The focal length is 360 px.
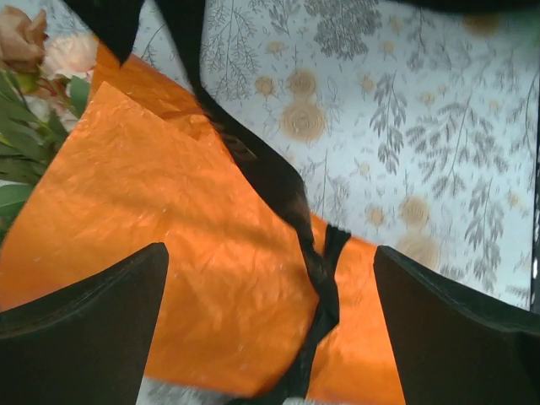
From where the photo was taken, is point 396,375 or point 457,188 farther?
point 457,188

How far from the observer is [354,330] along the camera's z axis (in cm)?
28.0

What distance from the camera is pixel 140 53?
38.7 cm

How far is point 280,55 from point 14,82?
9.46 inches

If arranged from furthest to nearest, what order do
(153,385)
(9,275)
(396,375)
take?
(153,385) > (396,375) > (9,275)

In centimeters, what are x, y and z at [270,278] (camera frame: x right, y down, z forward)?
(0.1, 6.1, 29.2)

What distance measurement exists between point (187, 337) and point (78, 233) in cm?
10.8

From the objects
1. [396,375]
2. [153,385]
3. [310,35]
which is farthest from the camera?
[310,35]

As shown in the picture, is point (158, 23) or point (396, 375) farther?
point (158, 23)

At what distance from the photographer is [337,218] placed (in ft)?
1.150

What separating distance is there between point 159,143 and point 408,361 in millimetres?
220

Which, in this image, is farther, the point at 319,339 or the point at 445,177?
the point at 445,177

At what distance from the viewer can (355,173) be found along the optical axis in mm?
358

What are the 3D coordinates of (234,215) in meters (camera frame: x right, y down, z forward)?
(-0.028, 0.011, 0.294)

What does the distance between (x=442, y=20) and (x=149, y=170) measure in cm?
34.2

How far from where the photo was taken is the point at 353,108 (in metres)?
0.369

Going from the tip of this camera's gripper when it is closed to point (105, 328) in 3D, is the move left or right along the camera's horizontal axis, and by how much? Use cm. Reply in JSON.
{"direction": "left", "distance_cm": 4.5}

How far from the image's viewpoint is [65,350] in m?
0.078

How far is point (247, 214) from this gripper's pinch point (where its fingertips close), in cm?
14.9

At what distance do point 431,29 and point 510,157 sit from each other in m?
0.157

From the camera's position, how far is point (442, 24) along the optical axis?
1.253ft

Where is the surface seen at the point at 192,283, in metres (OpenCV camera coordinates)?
(-0.059, 0.062, 0.280)

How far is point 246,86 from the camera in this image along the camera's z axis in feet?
1.239

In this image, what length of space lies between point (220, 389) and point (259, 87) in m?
0.284

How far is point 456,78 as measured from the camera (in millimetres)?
371

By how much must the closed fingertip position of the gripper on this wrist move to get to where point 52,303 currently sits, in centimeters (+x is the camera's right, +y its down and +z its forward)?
(-5.3, 0.4, -6.3)

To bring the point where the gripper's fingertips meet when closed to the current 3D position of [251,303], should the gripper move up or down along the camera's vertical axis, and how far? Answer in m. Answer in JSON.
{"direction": "down", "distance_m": 0.060}
